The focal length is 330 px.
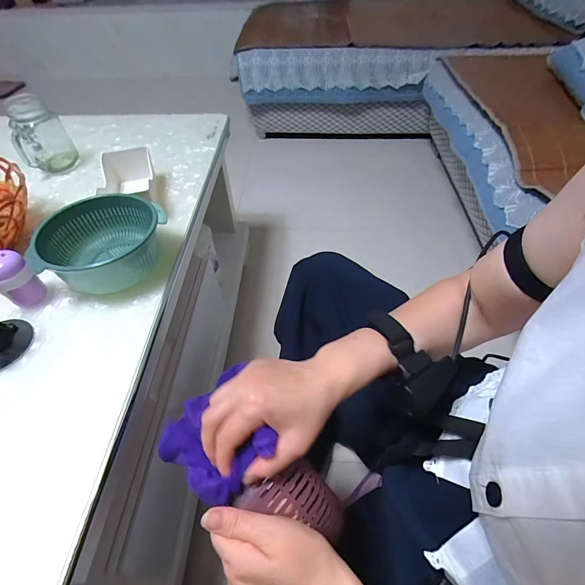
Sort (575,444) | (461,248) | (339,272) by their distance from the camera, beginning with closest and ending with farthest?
(575,444), (339,272), (461,248)

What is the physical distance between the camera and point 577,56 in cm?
90.8

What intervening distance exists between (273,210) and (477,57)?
977mm

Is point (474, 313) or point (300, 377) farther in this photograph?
point (474, 313)

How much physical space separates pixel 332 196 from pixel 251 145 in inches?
19.25

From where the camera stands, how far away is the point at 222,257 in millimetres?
1039

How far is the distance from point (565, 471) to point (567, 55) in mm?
1279

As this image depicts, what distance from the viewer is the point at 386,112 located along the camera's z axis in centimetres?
151.0

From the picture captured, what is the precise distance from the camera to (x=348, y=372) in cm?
31.3

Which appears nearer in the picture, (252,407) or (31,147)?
(252,407)

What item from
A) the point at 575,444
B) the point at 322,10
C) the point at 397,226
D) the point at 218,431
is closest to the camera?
the point at 575,444

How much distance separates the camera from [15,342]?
42.9cm

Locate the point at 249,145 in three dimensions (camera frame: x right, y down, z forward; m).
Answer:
(-0.216, -0.745, 1.686)

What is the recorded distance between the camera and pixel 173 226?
586 mm

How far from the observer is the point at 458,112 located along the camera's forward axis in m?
1.001

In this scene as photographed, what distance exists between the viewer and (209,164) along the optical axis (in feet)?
2.368

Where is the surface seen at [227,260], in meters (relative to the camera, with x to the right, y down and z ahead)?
(-0.206, -0.102, 1.045)

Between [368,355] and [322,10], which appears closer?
[368,355]

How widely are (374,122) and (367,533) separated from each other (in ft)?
5.212

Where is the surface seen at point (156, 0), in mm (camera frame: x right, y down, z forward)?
(-830, -1784, 2026)

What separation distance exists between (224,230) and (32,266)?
81.4 centimetres

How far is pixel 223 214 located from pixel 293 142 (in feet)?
2.403

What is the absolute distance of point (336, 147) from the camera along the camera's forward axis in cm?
166.0
